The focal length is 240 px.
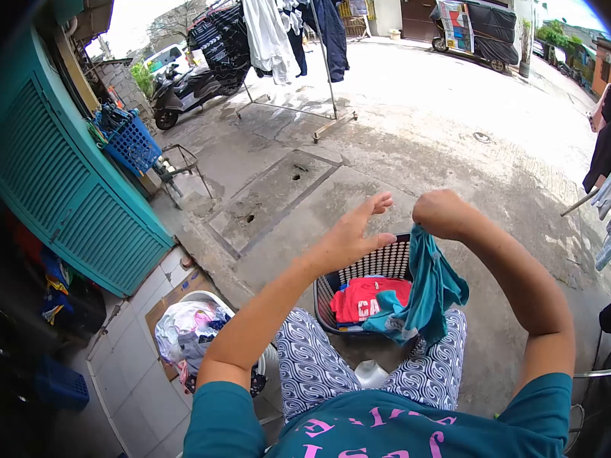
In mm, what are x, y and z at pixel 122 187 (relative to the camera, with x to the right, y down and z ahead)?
(-1002, -240, 980)

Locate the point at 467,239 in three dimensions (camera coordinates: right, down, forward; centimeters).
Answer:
(19.2, 1.1, 23.1)

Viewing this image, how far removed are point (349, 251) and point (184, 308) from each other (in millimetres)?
721

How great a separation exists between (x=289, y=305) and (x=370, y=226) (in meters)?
1.092

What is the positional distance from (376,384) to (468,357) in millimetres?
606

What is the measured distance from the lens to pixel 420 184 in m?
1.454

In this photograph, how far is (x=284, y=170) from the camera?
70.10 inches

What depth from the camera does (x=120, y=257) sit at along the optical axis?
1177 millimetres

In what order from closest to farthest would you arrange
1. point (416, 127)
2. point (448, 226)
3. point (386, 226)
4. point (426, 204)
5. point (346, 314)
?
point (448, 226), point (426, 204), point (346, 314), point (386, 226), point (416, 127)

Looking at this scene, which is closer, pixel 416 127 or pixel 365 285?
pixel 365 285

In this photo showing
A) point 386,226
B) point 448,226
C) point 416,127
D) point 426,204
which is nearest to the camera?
point 448,226

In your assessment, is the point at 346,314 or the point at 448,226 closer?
the point at 448,226

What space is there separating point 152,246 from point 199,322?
0.935 m

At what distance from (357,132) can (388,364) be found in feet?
6.035

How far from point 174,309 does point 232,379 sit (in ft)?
2.056

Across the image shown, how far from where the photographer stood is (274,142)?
2.148 meters

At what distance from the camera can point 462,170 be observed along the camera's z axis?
1.466 metres

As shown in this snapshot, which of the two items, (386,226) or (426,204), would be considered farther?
(386,226)

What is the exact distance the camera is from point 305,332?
54.4 centimetres

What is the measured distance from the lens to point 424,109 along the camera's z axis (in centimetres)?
205.2

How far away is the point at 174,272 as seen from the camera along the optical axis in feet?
4.508

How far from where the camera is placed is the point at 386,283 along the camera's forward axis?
3.092 ft

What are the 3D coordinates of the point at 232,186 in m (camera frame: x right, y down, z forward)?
(-0.579, -0.344, 1.799)
